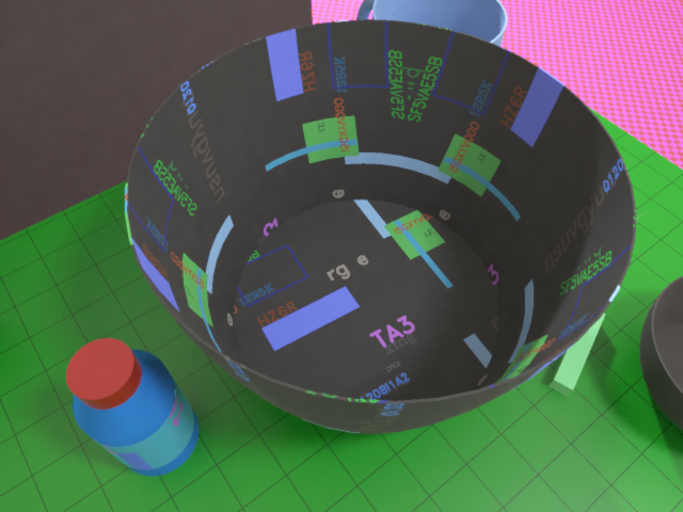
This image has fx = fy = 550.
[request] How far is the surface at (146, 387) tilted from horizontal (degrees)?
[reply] 62
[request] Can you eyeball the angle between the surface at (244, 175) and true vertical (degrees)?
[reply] 14
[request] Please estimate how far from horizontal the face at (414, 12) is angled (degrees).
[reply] 89
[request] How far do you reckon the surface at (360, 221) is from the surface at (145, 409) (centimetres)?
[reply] 21.5
